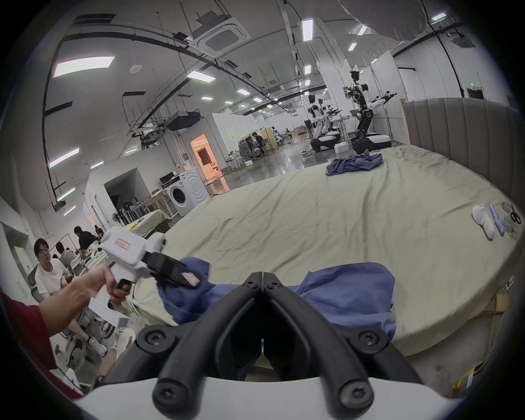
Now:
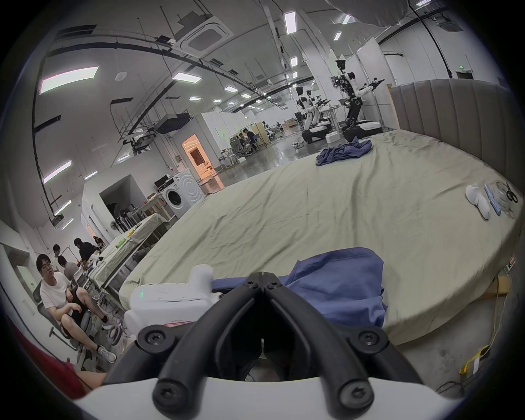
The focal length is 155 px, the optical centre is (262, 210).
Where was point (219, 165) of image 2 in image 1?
[226, 166]
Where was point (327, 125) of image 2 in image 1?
[337, 135]
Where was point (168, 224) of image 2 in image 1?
[170, 221]
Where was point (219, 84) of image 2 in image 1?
[232, 85]
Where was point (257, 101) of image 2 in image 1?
[268, 106]
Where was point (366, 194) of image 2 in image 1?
[376, 208]
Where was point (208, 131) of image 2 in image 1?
[218, 131]
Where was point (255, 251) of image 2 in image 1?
[262, 258]
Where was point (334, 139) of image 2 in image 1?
[343, 149]
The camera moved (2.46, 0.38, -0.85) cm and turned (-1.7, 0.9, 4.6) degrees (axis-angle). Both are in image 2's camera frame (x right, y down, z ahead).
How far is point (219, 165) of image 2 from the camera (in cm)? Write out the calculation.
In image 1: (226, 166)
Lens distortion: small
With the camera's turn undone = (226, 166) rotated by (1.7, -0.9, -4.6) degrees = (219, 164)
Shift in y = 164 − 165 = -1 px, too small to triangulate
Estimated depth ≈ 730.7 cm
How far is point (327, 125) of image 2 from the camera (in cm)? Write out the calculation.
In image 1: (337, 135)
Lens distortion: too large to triangulate
Estimated depth ≈ 360.9 cm
